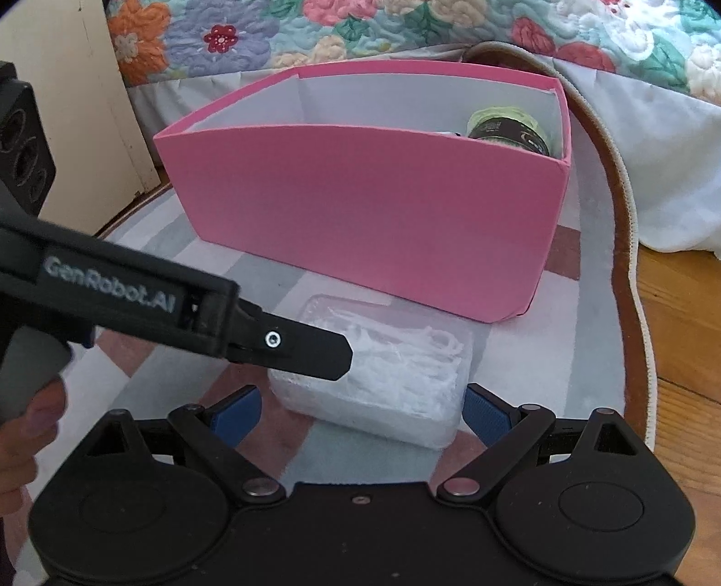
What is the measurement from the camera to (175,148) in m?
0.207

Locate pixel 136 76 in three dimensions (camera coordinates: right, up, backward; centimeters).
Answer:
(-34.4, 34.1, -35.7)

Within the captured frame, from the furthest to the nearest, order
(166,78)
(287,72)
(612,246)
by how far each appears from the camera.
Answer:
1. (166,78)
2. (287,72)
3. (612,246)

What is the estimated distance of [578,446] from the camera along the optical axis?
0.208ft

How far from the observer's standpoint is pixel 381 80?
29.7 cm

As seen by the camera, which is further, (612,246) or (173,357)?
(612,246)

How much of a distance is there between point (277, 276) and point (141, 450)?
189 mm

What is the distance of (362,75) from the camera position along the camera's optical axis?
303 millimetres

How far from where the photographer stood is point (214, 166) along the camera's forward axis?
0.668ft

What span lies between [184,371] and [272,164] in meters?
0.138

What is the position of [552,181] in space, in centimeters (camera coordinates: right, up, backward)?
(7.4, 4.5, -11.2)

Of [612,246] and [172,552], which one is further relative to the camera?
[612,246]

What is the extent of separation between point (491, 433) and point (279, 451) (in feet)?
0.344

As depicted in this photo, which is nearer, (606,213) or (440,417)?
(440,417)

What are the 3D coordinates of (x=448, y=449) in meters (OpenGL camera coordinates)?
(0.042, -0.074, -0.146)

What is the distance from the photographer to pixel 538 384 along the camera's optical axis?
0.163 m

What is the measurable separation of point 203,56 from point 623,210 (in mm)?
522

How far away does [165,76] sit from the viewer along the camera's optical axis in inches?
14.19

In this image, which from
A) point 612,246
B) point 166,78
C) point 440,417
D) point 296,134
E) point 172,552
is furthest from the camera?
point 166,78

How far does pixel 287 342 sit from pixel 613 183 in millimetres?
295

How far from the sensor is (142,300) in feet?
0.204

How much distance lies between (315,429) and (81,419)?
176 mm

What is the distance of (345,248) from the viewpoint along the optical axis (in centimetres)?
20.5
